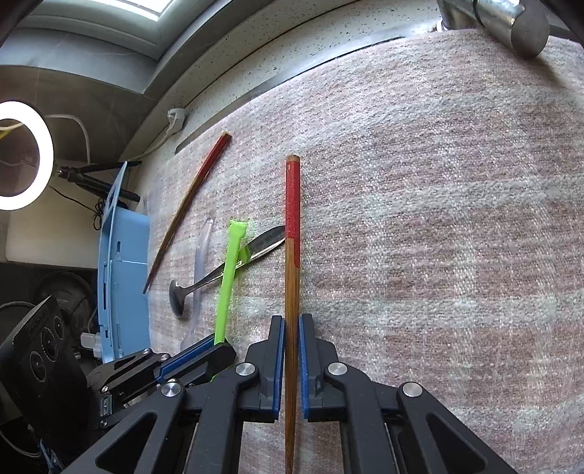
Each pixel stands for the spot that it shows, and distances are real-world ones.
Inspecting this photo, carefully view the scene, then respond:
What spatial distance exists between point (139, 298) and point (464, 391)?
332mm

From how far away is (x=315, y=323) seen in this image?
116 millimetres

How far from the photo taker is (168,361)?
13.2cm

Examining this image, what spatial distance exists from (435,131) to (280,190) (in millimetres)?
94

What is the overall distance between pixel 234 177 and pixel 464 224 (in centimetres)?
15.3

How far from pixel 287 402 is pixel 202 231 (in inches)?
5.72

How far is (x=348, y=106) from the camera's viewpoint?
0.398 ft

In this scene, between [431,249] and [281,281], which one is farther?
[281,281]

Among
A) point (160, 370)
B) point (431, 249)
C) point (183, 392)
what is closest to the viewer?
point (183, 392)

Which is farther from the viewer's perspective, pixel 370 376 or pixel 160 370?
pixel 160 370

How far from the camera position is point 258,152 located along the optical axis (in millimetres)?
164

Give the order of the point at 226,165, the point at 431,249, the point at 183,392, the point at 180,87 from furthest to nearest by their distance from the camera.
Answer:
1. the point at 180,87
2. the point at 226,165
3. the point at 431,249
4. the point at 183,392

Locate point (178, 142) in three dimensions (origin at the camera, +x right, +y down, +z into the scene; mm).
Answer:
(-185, -159, 345)

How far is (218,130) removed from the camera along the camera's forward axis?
201mm

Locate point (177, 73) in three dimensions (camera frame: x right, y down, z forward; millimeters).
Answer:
(-180, -269, 289)

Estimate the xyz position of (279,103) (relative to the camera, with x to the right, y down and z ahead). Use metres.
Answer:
(-0.009, -0.097, 0.155)

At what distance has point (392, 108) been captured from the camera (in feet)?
0.342

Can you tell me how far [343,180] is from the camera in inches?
4.63

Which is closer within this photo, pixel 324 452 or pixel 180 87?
pixel 324 452

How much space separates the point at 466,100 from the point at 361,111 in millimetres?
58

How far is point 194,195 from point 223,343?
0.135 meters

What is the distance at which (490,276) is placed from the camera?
70mm

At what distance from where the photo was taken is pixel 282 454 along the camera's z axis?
0.113 metres
